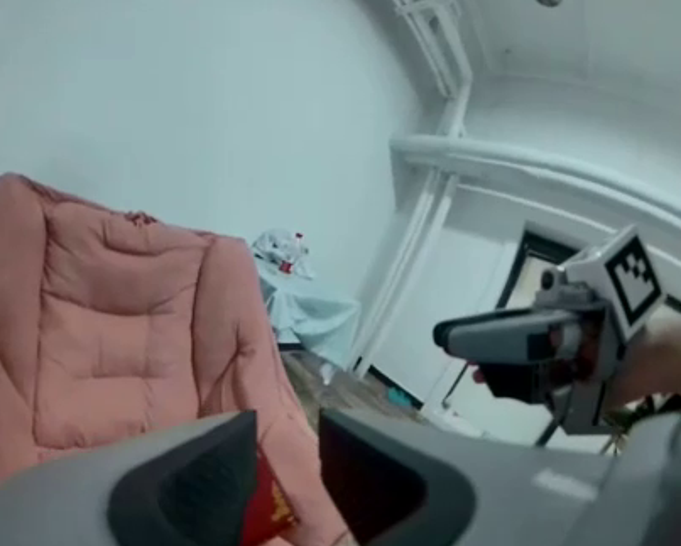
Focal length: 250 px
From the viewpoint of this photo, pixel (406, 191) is 2.52 m away.
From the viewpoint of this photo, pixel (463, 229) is 2.20 m away.
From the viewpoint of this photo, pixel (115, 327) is 0.40 m away.
